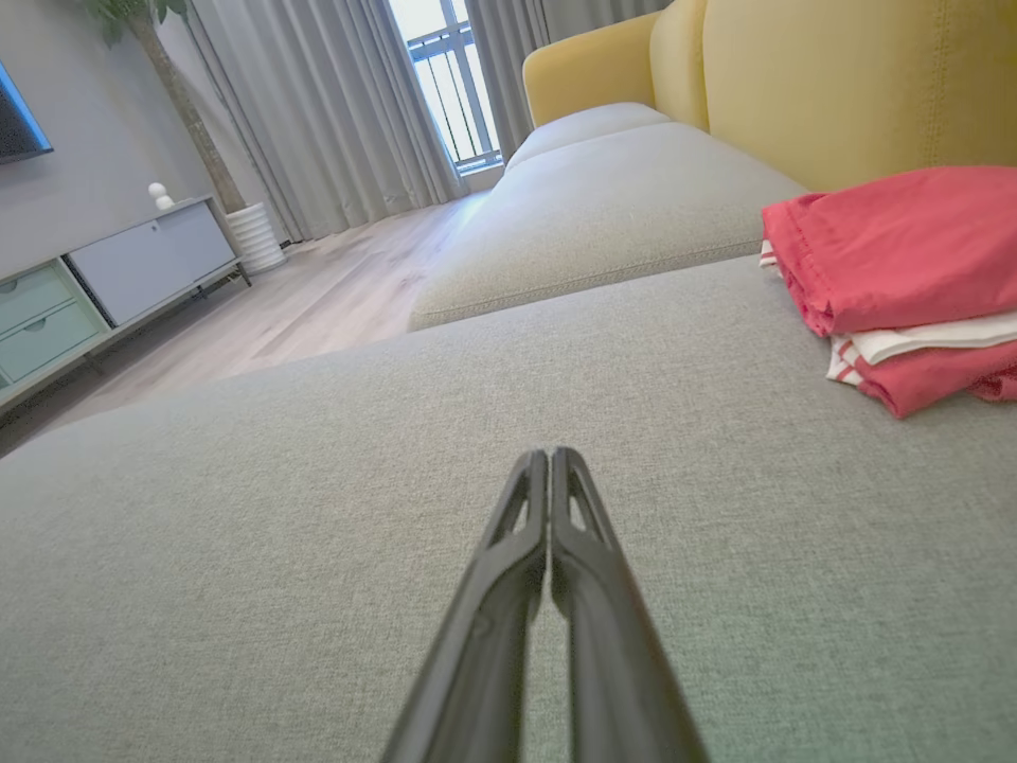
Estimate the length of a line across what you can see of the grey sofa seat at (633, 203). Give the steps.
Real span ~ 47.4 cm
Endpoints: (452, 245), (775, 171)
Span in the image = sqrt((775 - 452)**2 + (245 - 171)**2) = 331 px
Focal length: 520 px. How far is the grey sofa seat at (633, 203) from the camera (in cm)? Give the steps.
Depth = focal length * real span / span in the image = 520 * 47.4 / 331 = 74.5 cm
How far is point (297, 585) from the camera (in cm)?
22.4
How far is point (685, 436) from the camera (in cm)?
23.7
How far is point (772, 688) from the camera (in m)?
0.148
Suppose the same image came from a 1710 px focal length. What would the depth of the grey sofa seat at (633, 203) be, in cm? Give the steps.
Depth = focal length * real span / span in the image = 1710 * 47.4 / 331 = 244.9 cm
